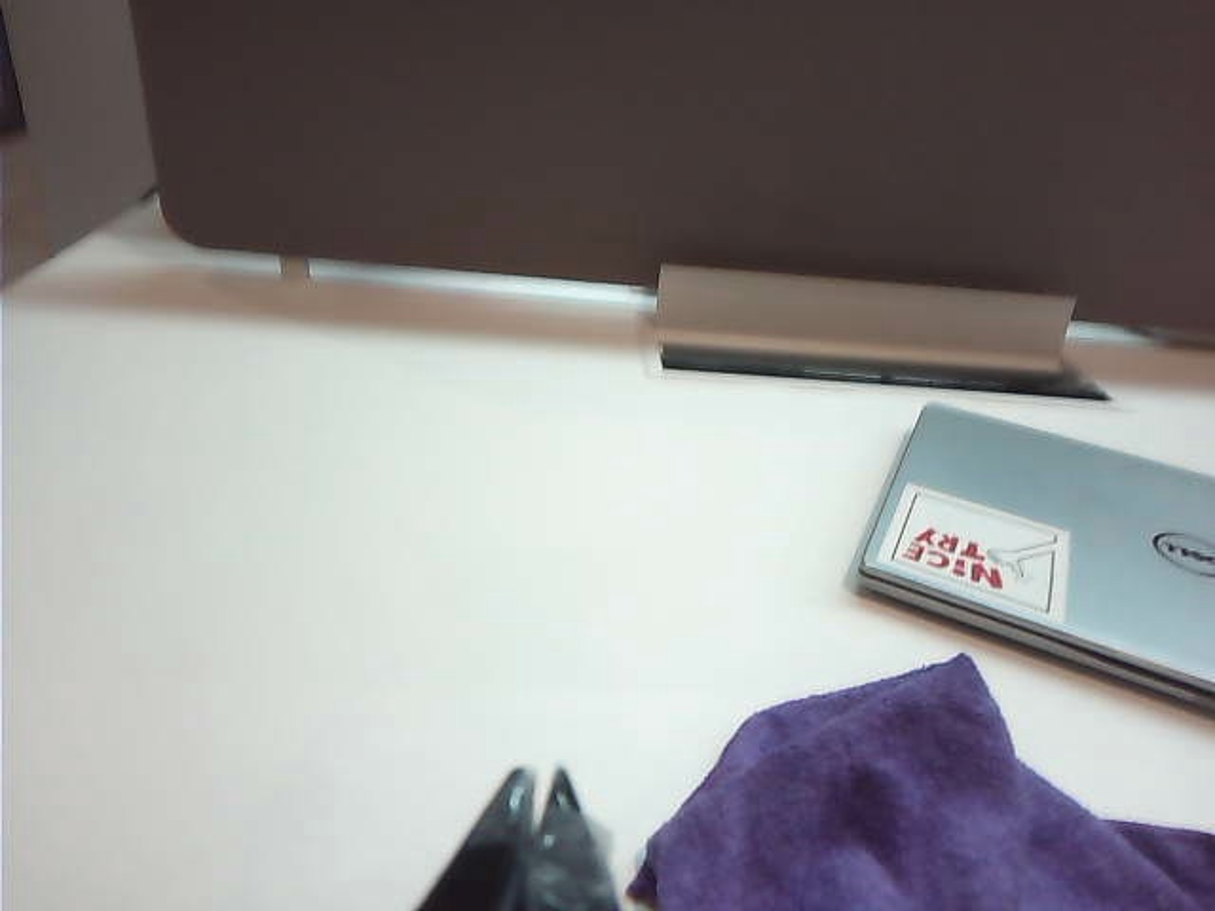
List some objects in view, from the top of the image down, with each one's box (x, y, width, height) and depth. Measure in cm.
- dark desk divider panel: [131, 0, 1084, 332], 71.0 cm
- silver Dell laptop: [858, 404, 357, 308], 46.7 cm
- purple cloth: [628, 655, 587, 256], 30.4 cm

